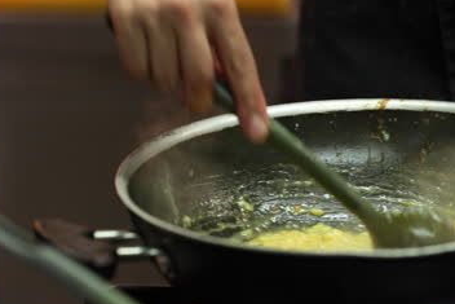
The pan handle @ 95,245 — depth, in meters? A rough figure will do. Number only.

0.73

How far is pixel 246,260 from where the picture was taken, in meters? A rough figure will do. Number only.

0.70

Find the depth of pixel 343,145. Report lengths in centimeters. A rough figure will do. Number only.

99

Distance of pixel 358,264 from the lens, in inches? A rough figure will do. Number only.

27

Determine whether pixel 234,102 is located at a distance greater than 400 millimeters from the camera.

Yes

